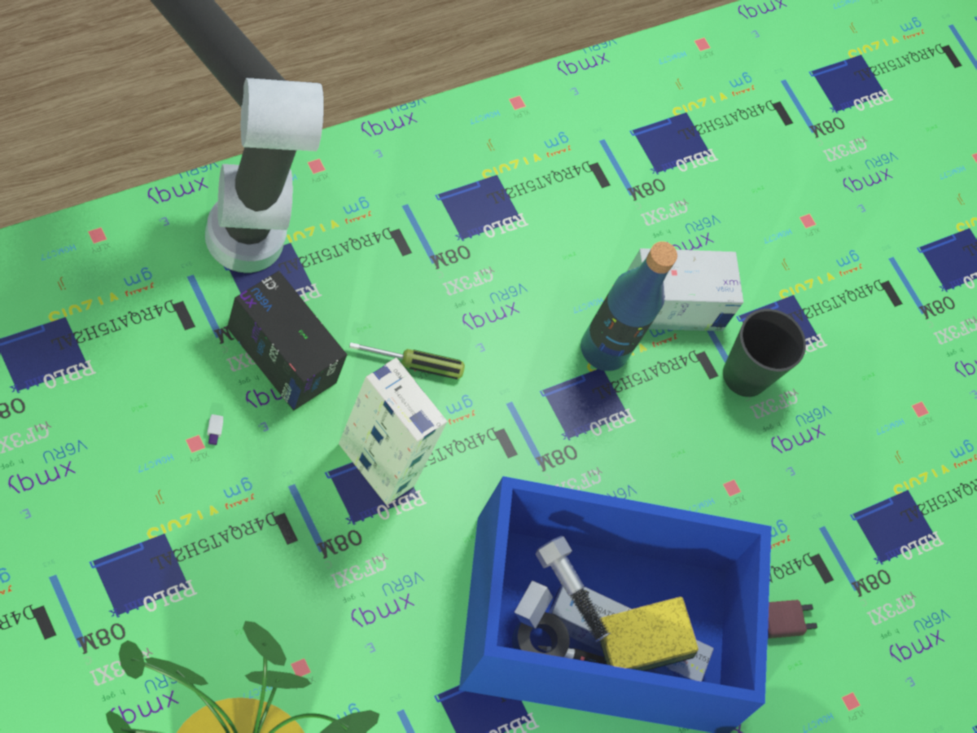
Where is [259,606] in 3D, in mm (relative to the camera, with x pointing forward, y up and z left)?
(2185, -254, 242)

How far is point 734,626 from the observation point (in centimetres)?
225.1

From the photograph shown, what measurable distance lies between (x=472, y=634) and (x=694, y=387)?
44.0 cm

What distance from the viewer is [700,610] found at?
229.6 centimetres

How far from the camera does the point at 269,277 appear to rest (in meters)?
2.272

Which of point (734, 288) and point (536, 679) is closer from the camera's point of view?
point (536, 679)

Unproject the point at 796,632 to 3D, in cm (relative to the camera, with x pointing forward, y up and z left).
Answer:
(229.9, -29.6, -34.3)

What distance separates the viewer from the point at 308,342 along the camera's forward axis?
2.248 m

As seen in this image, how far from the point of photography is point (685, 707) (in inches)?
85.55

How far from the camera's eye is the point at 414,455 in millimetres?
2160

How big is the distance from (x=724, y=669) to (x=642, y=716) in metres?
0.112

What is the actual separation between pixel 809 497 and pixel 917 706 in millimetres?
267

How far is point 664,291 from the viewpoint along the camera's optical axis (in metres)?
2.381

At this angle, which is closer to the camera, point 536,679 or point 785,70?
point 536,679

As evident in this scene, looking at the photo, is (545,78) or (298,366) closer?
(298,366)

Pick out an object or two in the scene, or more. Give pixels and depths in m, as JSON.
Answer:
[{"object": "screwdriver", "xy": [422, 361], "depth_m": 2.332}, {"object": "block", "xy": [533, 604], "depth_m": 2.175}]

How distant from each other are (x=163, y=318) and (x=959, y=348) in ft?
3.176

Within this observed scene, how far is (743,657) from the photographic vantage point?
2198mm
